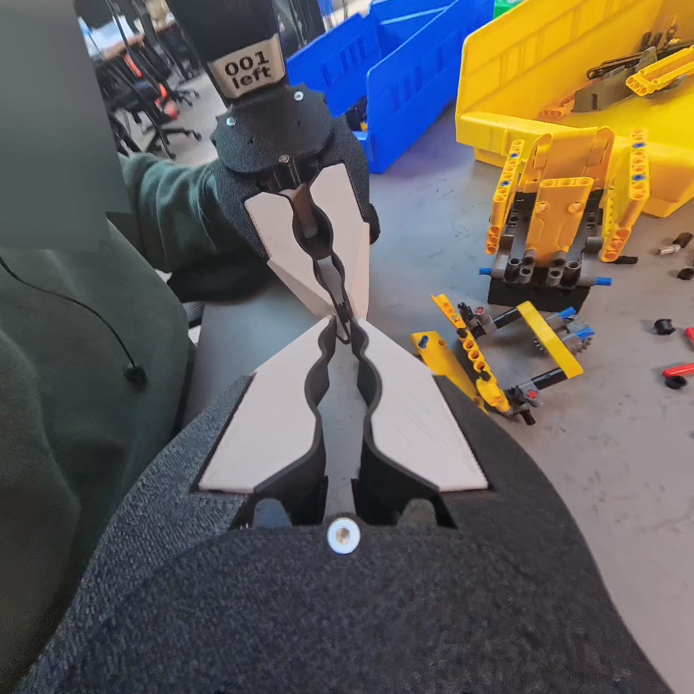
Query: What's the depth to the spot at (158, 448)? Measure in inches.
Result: About 8.3 inches.
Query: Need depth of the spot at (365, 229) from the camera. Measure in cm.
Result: About 16.7 centimeters.
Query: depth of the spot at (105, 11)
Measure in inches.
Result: Estimated at 121.4 inches.
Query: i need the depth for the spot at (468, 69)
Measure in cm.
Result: That's 26.9 centimeters.
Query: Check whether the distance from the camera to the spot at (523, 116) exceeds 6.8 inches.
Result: yes
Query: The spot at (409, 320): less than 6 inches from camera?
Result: no
